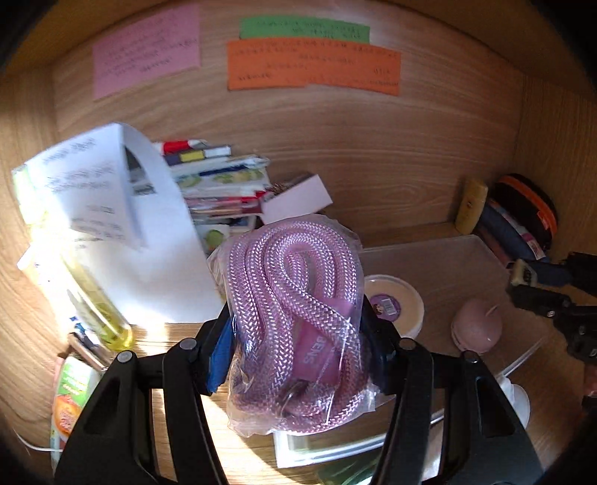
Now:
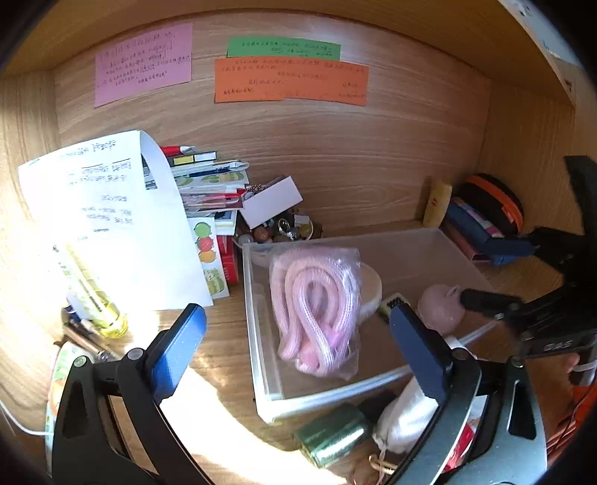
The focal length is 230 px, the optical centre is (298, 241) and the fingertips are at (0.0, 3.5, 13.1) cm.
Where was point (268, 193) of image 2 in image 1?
[292, 194]
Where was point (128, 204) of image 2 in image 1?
[116, 216]
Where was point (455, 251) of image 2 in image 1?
[492, 259]
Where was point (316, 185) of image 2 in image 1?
[346, 184]
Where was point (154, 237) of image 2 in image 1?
[157, 247]
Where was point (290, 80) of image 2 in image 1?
[314, 64]
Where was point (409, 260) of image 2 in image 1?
[446, 271]
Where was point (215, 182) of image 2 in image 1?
[228, 182]
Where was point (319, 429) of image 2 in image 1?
[345, 465]
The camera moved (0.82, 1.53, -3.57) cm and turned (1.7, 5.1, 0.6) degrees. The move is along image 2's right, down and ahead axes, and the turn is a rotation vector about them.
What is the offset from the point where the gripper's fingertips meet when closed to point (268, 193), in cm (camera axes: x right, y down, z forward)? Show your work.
Match in image 1: (292, 194)
Lens distortion: small
Corrected for the turn = (292, 194) rotated by (-1.7, -5.1, -0.6) degrees = (271, 201)
Parallax in y = 201 - 193 = 8 px, too small to triangulate
Estimated depth ≈ 25.9 cm
Right of the camera = (x - centre x) · depth / focal length = (268 - 298) · 25.9 / 230 = -3.4 cm
Down from the camera = (y - centre y) · depth / focal length = (193 - 241) · 25.9 / 230 = -5.4 cm
From the fingertips = (right, down, depth) - fingertips = (-3.4, -5.4, 25.9) - (0.0, 3.5, 13.1) = (-3.4, -8.9, 12.8) cm
Is that point where the fingertips would close? no
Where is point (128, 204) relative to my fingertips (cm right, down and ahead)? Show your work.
Match in image 1: (116, 216)
Lens distortion: noticeable, but triangulation still works here
Corrected for the turn = (116, 216) rotated by (-1.7, -5.1, -0.6) degrees = (80, 223)
Parallax in x = 80 - 128 = -48 px
Pixels from centre = 80 - 298 = -218 px
Depth = (focal length · move right - pixels from centre · move ahead) / parallax = (230 · 0.82 - (-218) · (-3.57)) / (-48) = (188.6 - 778.26) / (-48) = -589.66 / (-48) = 12.3 cm
Right of the camera ≈ -11.4 cm
Down from the camera ≈ -2.5 cm
From the fingertips = (right, down, depth) - fingertips = (-11.4, -2.5, 12.3) - (0.0, 3.5, 13.1) = (-11.4, -6.0, -0.8) cm
Is that point where the fingertips would close? no
